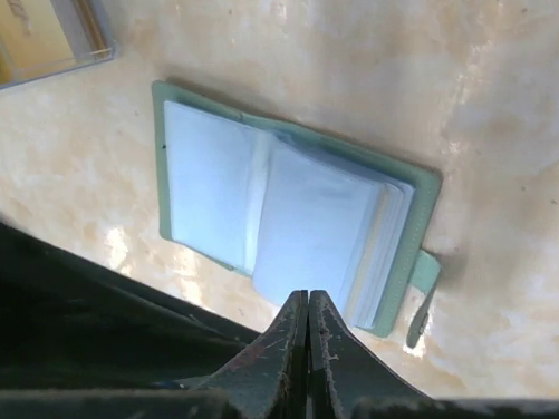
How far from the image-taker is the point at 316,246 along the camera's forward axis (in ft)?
0.819

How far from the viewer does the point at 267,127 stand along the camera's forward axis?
0.242m

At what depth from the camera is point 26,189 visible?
39.4 cm

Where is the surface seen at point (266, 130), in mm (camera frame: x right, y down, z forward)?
(-6, -38, 240)

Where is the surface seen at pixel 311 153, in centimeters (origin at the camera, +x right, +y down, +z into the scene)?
(1.6, -2.6, 22.8)

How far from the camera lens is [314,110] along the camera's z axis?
22.8cm

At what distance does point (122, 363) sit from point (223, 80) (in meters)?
0.146

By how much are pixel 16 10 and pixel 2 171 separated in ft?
0.572

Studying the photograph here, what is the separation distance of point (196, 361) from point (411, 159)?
0.123 metres

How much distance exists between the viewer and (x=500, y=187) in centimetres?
19.6

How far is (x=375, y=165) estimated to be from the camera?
0.219 meters

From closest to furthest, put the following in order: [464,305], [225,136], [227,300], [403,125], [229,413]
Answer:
[229,413]
[403,125]
[464,305]
[225,136]
[227,300]

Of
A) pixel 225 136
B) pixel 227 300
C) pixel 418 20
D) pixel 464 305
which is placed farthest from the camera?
pixel 227 300

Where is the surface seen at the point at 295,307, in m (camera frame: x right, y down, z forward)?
(0.004, 0.025, 0.124)

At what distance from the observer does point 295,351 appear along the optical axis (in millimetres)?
92

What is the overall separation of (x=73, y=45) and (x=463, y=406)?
0.273m

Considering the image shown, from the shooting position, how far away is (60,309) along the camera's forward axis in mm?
141

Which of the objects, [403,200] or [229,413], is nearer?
[229,413]

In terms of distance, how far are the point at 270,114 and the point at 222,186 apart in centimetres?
5.2

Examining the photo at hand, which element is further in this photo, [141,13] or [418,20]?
[141,13]

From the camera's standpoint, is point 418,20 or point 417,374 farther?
point 417,374

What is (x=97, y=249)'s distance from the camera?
37.9 cm
